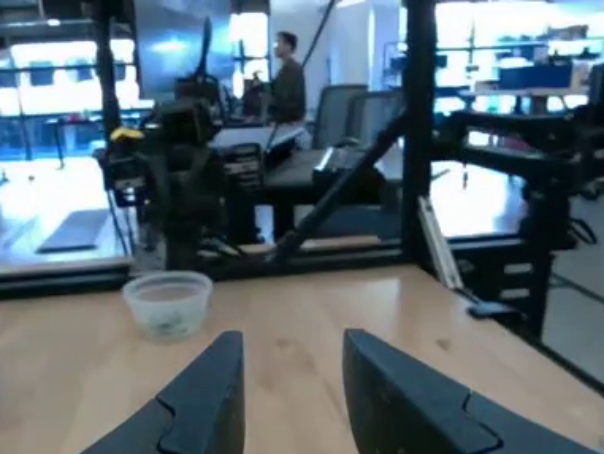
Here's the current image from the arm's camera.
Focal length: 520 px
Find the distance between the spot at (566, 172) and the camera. Approximately 78.4 cm.
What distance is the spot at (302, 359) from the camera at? Roughly 53.4 cm from the viewpoint.
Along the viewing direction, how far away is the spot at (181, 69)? 137.9 cm.
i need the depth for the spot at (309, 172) Depth: 130.8 cm.
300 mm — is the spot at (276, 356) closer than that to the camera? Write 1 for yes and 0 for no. 0
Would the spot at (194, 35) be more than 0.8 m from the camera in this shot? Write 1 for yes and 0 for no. 1
